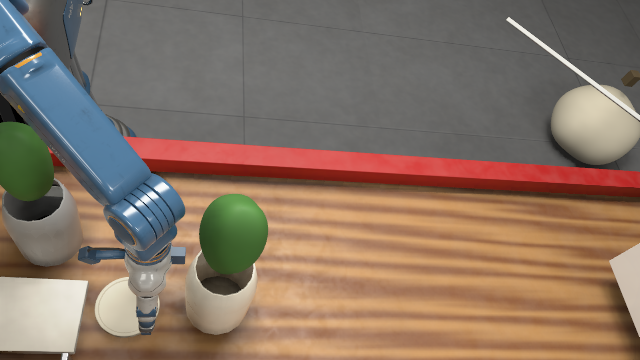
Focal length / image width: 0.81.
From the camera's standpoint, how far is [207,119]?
209.8cm

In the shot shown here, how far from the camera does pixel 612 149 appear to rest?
91.12 inches

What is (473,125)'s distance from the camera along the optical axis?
2.442 m

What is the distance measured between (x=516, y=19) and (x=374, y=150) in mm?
1413

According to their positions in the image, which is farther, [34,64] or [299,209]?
[299,209]

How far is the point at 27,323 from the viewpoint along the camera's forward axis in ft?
2.734

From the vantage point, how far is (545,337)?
105.9 cm

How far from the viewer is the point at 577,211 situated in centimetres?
126.2

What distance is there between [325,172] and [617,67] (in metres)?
2.587

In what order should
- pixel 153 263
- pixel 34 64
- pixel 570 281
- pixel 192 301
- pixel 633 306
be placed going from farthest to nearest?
1. pixel 570 281
2. pixel 633 306
3. pixel 192 301
4. pixel 153 263
5. pixel 34 64

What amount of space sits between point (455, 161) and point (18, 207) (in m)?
0.875

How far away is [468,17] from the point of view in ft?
9.452

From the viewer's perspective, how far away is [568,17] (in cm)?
312.0

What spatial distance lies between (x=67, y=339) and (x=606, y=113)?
7.409ft

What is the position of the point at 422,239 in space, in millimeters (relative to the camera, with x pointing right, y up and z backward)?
(219, -127, -1114)

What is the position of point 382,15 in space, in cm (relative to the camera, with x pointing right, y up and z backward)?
(32.4, 85.4, -271.2)

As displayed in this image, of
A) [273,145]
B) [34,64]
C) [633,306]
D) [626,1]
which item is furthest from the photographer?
[626,1]

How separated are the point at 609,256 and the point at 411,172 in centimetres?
51.6

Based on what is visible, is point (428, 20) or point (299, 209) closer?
point (299, 209)

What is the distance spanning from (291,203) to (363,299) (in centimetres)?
24.3

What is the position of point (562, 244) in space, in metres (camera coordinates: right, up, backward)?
(0.556, -0.148, -1.198)

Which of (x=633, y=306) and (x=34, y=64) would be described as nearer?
(x=34, y=64)

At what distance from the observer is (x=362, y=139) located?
88.02 inches
